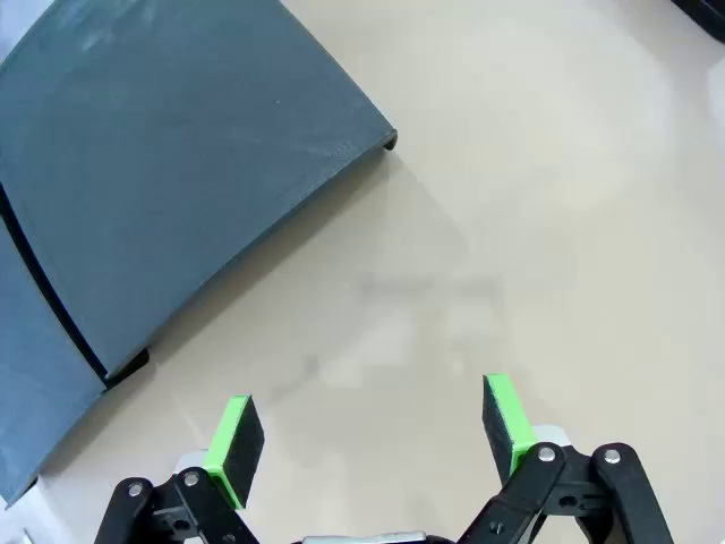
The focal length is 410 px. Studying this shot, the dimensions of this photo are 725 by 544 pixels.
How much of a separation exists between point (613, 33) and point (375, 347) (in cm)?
29.7

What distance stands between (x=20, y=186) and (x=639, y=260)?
40.2 cm

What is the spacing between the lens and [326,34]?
272 millimetres

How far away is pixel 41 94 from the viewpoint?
0.19 metres

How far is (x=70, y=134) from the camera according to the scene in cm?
19.3

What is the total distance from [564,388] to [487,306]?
7.0 cm

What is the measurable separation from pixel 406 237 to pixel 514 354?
0.316ft

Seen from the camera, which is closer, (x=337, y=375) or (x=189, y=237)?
(x=189, y=237)

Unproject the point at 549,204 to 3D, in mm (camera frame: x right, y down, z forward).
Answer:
(115, -46, 235)

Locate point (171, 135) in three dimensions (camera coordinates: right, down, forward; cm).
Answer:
(-10.3, -7.6, 19.4)

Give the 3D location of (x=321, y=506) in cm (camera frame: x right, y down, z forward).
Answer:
(-2.9, 14.9, 24.0)

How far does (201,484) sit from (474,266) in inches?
7.60

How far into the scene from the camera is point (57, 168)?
0.19 meters

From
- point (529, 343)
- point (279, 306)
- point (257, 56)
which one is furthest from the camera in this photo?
point (279, 306)

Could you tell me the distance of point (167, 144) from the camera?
194 millimetres

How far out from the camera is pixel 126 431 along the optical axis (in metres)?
0.27

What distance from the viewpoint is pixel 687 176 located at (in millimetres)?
219

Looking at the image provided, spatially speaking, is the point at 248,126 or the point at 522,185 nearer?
the point at 248,126

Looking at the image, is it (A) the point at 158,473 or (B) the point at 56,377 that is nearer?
(B) the point at 56,377

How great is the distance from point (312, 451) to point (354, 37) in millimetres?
289

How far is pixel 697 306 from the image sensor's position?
21.1 cm

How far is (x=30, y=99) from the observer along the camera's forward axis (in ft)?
0.62

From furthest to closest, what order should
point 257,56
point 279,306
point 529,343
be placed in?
point 279,306
point 529,343
point 257,56
